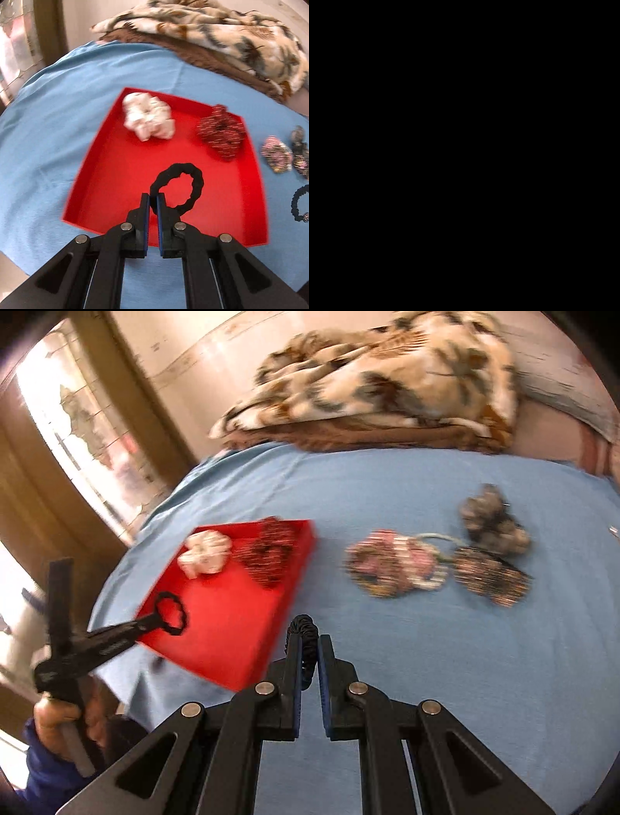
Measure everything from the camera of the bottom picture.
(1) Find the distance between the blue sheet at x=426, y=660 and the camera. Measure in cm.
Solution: Approx. 19.3 cm.
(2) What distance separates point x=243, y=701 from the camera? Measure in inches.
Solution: Approx. 2.6 in.
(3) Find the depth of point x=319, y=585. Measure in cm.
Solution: Approx. 29.0 cm.
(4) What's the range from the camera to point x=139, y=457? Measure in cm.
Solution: Approx. 82.0 cm.
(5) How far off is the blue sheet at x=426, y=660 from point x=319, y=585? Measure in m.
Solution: Approx. 0.152 m.
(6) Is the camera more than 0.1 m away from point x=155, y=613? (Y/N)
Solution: Y.
